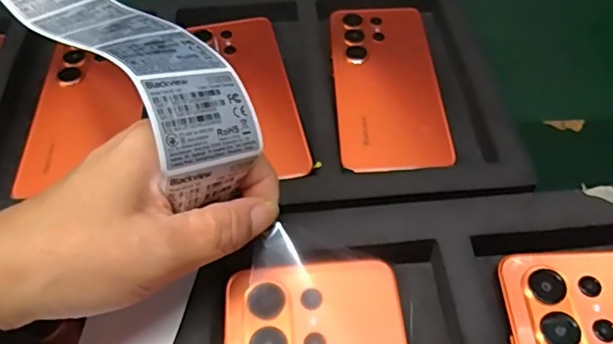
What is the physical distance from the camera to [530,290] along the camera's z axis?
0.244 meters

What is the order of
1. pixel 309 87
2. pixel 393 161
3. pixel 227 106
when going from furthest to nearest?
pixel 309 87, pixel 393 161, pixel 227 106

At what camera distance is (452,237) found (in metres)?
0.248

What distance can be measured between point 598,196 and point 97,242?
22.2 centimetres

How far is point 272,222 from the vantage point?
0.228 metres

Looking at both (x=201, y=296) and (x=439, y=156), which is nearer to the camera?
(x=201, y=296)

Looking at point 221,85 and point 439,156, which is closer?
point 221,85

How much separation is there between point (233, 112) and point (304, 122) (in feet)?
0.570

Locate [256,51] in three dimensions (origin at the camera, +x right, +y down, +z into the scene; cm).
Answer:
(-4.0, -9.6, 43.4)

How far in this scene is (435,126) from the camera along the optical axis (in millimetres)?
383

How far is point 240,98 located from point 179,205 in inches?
1.88

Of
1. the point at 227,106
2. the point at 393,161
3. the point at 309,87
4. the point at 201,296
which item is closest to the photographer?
the point at 227,106

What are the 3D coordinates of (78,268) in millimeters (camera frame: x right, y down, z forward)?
(-76, 32, 183)

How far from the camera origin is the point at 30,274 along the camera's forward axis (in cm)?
18.2

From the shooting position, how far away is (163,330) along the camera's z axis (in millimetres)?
225

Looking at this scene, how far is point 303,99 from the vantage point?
0.399 meters

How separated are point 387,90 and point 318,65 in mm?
58

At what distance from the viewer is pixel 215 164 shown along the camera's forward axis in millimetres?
205

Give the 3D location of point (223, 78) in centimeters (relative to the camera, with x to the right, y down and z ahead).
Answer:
(-3.3, -3.7, 21.6)

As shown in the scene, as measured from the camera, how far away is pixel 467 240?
0.808 ft

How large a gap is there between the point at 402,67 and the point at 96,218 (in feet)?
0.960
